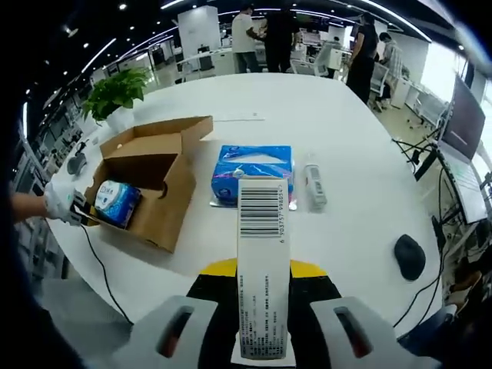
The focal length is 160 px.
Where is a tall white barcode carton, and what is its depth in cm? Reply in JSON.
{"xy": [264, 250], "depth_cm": 7.9}
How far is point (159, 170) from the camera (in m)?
0.286
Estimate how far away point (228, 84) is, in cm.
69.5
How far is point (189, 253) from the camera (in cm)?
24.0
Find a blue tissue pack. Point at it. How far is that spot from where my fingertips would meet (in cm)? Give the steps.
Where the fingertips would meet: pixel (271, 254), depth ~ 12.8 cm
Blue tissue pack: pixel (227, 172), depth ~ 25.5 cm
Ahead = object depth - fingertip depth = 25.5 - 12.8 = 12.7 cm
Right of the fingertips ~ -6.0 cm
Down from the fingertips ~ -8.0 cm
Distance = sqrt(ahead**2 + right**2 + down**2) = sqrt(12.7**2 + (-6.0)**2 + (-8.0)**2) = 16.2 cm
